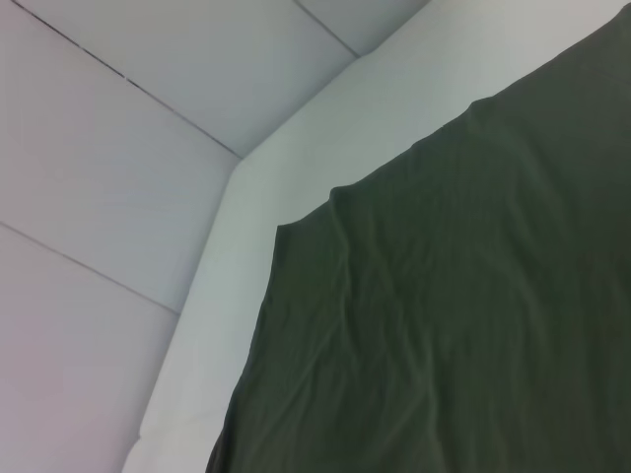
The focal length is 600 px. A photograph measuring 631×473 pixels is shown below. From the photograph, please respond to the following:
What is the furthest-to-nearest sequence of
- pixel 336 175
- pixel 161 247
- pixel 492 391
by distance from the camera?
pixel 161 247
pixel 336 175
pixel 492 391

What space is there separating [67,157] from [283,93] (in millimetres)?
386

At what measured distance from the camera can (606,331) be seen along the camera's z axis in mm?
373

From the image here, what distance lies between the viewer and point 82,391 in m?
0.896

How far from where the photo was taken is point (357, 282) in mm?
630

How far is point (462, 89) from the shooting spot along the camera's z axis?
67.1cm

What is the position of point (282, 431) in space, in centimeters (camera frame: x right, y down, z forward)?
(-3.9, 19.1, 59.5)

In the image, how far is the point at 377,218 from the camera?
26.29 inches

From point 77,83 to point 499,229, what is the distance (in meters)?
0.856

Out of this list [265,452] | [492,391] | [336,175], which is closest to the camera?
[492,391]

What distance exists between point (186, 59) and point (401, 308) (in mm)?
712

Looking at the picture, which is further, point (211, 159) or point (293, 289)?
point (211, 159)

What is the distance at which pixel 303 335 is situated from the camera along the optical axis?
2.170 ft

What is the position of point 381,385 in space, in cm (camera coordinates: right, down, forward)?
(5.1, 12.6, 51.3)

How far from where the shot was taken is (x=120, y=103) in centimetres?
111.1

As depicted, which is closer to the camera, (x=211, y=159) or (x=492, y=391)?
(x=492, y=391)

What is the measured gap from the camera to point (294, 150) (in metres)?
1.010

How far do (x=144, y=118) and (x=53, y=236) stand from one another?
301 millimetres

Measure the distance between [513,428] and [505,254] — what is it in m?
0.144

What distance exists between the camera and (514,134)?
0.552 m

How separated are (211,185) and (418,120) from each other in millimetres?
574

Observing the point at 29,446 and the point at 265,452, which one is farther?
the point at 29,446

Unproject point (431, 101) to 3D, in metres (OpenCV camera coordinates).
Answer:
(0.131, -0.164, 0.713)
